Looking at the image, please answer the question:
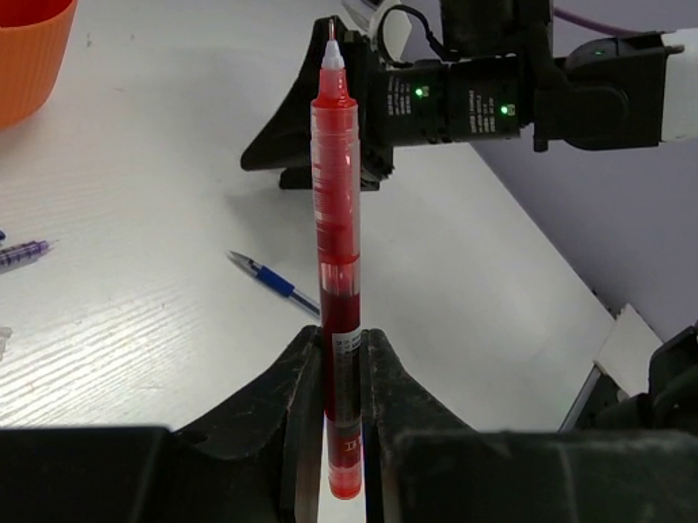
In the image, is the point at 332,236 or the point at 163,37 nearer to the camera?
the point at 332,236

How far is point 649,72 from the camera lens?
11.82 inches

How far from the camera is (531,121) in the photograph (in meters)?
0.35

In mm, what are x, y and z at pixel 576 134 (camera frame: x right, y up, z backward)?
(142, 79, -328)

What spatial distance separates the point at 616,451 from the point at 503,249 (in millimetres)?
627

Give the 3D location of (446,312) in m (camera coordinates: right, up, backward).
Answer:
(0.093, -0.048, -0.500)

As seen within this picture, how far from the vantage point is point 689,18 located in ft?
1.99

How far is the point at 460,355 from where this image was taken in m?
0.47

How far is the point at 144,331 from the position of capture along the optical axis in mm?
323

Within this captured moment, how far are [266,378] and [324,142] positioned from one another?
1.88 inches

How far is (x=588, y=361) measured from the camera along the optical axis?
0.60m

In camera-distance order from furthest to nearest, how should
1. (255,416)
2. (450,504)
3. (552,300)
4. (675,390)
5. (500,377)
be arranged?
(552,300) → (500,377) → (675,390) → (255,416) → (450,504)

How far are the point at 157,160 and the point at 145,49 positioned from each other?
133 millimetres

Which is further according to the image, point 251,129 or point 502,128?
point 251,129

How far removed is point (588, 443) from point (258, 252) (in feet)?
1.27

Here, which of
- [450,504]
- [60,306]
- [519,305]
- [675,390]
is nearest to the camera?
[450,504]

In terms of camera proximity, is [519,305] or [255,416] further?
[519,305]

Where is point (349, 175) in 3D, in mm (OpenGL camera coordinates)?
(0, 18, -109)

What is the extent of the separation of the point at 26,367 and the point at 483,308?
0.40 meters

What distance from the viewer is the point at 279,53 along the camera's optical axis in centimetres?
60.2

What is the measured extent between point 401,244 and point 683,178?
1.315ft

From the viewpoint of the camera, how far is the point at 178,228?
38.1 centimetres

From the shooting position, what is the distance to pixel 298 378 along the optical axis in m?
0.10
